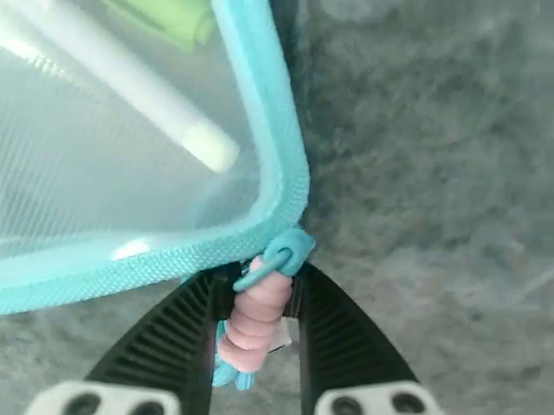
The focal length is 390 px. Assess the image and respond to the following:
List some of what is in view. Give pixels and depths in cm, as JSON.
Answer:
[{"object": "pen", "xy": [121, 81], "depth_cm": 12.4}]

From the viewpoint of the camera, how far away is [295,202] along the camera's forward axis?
0.116 m

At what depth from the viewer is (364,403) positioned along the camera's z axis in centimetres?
7.5

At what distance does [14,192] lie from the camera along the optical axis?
14.1cm

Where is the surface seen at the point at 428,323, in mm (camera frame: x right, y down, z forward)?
(52, 43, 144)

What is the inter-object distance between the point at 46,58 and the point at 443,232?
0.140 metres

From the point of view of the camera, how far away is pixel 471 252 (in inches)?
5.19

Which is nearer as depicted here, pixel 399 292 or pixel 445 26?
pixel 445 26

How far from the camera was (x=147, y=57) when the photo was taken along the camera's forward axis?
0.397 ft

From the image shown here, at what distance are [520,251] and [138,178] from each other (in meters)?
0.131

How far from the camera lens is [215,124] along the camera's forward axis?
0.126 meters

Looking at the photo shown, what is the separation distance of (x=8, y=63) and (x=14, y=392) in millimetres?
149

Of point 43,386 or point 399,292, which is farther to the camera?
point 43,386

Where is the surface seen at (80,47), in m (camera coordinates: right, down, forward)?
(-0.064, -0.050, 0.122)

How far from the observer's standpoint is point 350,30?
0.113 metres

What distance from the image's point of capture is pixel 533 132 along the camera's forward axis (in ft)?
0.381

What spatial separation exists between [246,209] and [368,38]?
63 mm
